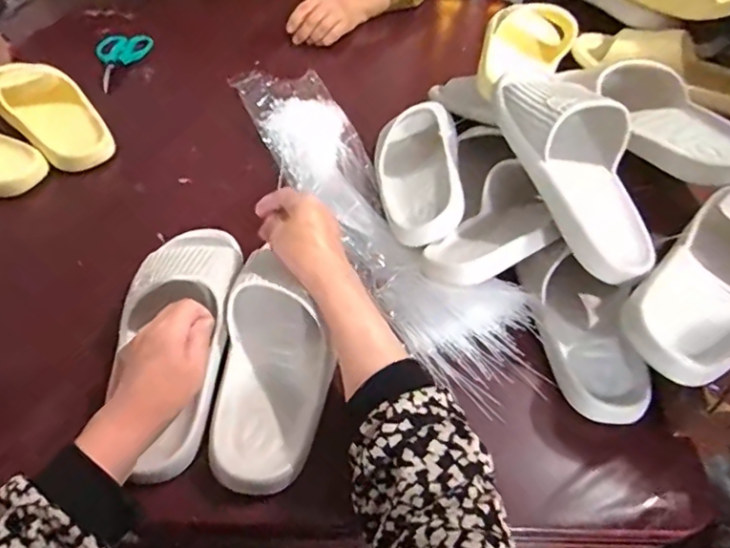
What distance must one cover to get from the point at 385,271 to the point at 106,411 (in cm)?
29.9

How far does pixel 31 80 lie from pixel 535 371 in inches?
30.72

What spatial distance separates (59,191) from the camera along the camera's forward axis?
67.8 centimetres

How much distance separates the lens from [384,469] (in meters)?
0.381

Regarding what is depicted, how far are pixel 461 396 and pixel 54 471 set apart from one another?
1.148ft

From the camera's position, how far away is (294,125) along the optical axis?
733mm

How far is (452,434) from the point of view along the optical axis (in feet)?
1.235

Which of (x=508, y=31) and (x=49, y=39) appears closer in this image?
(x=508, y=31)

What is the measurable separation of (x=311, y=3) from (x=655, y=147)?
0.595m

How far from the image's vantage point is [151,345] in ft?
1.455

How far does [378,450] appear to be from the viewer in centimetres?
37.7

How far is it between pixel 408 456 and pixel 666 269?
1.000 feet

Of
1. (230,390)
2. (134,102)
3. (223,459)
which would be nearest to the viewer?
(223,459)

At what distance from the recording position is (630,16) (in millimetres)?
767

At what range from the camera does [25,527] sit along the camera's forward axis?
1.178 ft

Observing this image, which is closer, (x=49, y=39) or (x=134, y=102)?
(x=134, y=102)

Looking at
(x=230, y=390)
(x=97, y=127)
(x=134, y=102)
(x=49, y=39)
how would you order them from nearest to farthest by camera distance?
(x=230, y=390) < (x=97, y=127) < (x=134, y=102) < (x=49, y=39)

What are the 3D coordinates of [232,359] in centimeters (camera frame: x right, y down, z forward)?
(-12.2, 7.8, 49.5)

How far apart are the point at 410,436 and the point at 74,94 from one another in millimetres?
688

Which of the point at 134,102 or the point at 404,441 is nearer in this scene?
the point at 404,441

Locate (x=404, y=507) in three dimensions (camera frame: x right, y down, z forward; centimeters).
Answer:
(2.5, 15.3, 35.6)

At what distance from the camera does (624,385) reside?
20.61 inches

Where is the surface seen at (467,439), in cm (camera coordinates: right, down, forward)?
(7.0, 11.4, 37.6)
